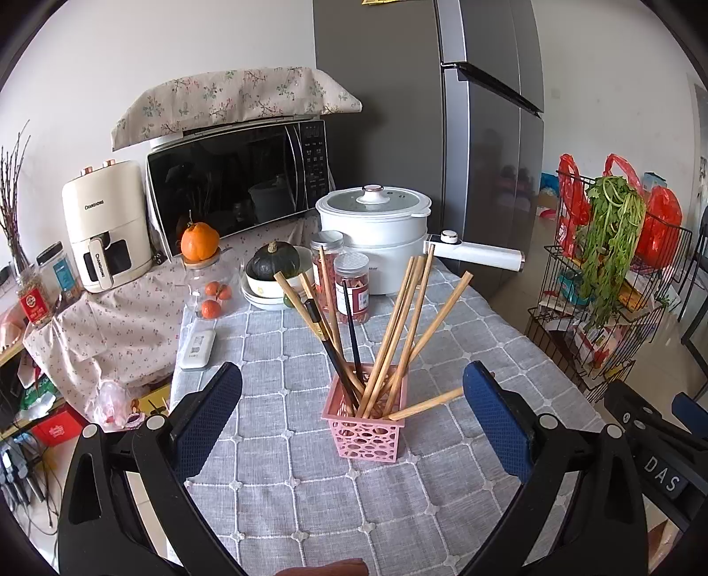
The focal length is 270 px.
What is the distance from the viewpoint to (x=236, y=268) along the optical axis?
55.0cm

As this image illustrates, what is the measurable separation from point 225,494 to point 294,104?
716 mm

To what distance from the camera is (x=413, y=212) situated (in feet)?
1.471

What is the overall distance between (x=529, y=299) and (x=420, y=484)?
3.339 ft

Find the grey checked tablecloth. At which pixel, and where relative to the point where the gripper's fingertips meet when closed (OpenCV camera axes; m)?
(310,488), offset (-0.049, 0.186, 0.112)

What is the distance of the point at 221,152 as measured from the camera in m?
0.479

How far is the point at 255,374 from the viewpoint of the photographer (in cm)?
38.6

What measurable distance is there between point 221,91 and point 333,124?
49.6cm

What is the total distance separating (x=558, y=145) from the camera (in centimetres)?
170.7

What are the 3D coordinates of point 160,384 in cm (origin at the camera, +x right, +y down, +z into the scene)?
(-51.6, 25.2, 56.0)

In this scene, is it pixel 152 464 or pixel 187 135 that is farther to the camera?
pixel 187 135

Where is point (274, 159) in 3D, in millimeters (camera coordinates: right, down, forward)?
(-186, -303, 565)

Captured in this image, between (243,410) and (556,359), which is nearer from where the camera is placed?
(243,410)

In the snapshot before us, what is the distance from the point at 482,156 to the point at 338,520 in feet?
2.486

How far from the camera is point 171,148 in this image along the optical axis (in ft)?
1.319

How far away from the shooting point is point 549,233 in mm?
1626

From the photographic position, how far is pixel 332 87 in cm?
52.4

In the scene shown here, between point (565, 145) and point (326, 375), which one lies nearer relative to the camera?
point (326, 375)

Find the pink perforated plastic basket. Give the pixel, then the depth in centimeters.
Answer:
[367, 437], 23.8 centimeters
